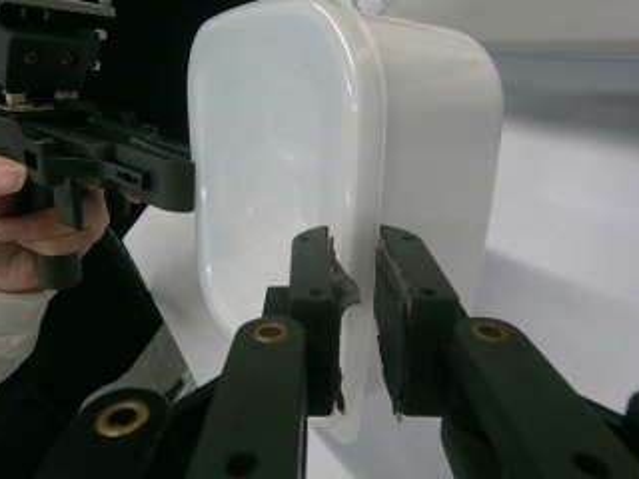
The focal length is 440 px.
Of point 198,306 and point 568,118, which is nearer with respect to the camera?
point 568,118

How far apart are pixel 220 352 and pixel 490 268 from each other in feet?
0.629

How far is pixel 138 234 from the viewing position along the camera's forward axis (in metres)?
0.495

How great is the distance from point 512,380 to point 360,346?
4.3 cm

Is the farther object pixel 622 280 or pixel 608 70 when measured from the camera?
pixel 608 70

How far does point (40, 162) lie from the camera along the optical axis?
0.191 metres

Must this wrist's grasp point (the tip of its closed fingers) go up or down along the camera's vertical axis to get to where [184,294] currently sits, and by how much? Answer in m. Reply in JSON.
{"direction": "down", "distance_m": 0.041}

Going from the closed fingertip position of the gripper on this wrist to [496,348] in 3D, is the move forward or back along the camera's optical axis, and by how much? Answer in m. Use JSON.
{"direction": "back", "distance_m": 0.047}

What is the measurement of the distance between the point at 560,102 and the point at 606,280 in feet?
0.344

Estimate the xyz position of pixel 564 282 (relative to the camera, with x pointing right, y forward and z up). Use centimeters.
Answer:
(10.4, 18.5, -1.8)

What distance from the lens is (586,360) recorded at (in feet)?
0.545

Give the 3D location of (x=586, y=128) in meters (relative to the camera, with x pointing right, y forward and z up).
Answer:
(0.131, 0.213, 0.055)

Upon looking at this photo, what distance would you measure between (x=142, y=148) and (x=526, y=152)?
193 mm

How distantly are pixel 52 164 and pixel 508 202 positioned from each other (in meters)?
0.217

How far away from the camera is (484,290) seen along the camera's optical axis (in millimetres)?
206

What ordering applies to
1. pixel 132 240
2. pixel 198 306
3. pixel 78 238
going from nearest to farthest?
pixel 78 238
pixel 198 306
pixel 132 240

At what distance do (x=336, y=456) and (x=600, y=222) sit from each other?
16.2 cm

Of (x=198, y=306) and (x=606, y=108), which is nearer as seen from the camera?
(x=606, y=108)

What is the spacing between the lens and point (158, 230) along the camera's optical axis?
18.44 inches

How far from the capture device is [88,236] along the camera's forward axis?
0.848 ft

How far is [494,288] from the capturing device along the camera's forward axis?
203mm

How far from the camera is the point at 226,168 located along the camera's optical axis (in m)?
0.186

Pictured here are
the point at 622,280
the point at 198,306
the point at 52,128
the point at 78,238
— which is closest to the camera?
the point at 622,280

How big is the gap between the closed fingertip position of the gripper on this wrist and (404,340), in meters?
0.038

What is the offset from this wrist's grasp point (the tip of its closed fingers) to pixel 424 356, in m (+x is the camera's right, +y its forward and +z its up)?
(0.010, -0.036, -0.014)

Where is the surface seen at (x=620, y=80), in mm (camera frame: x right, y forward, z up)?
(148, 213, 78)

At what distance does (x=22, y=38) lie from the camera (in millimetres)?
197
